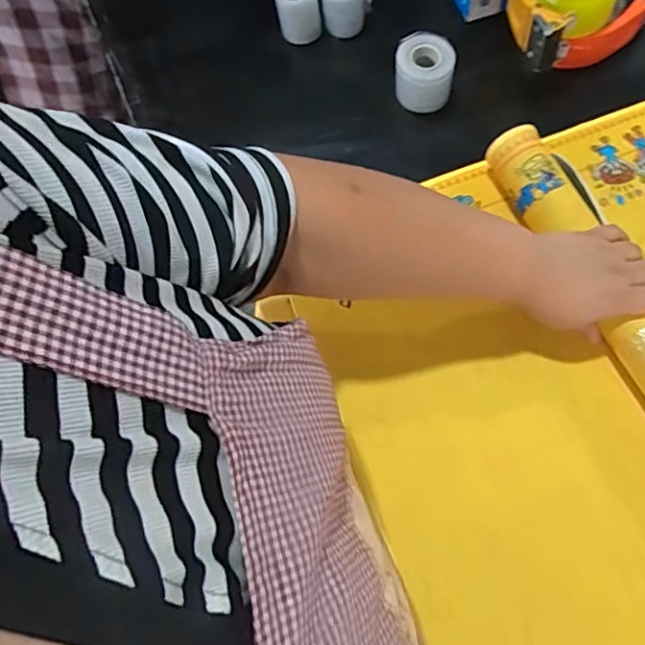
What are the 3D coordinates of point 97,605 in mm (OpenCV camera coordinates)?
(-68, 86, 201)

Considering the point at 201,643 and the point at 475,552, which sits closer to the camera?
the point at 201,643

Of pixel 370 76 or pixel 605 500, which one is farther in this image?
pixel 370 76

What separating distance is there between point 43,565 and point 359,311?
0.38 m

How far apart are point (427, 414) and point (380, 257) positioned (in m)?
0.18

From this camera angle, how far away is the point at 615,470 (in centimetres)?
48.3

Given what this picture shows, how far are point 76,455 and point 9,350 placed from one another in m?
0.04

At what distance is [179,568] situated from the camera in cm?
22.1

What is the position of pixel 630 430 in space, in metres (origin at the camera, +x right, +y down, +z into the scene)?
(0.280, 0.097, 0.486)

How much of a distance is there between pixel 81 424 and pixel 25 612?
0.177 feet

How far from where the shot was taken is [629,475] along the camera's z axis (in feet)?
1.58

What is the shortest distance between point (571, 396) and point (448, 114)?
1.175 ft

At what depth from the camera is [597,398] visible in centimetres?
49.5

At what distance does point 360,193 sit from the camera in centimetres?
37.2

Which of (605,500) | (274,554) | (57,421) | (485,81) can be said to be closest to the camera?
(57,421)

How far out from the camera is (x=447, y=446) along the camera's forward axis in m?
0.51

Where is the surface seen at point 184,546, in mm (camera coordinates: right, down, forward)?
(-48, 79, 225)

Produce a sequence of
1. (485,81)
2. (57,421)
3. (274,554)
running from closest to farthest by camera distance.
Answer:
(57,421) → (274,554) → (485,81)

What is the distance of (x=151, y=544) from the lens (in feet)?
0.71

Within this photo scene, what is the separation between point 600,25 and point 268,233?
0.52 m

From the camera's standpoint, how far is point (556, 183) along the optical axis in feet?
1.62

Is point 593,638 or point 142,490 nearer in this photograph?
point 142,490

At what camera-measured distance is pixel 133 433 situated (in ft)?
0.74
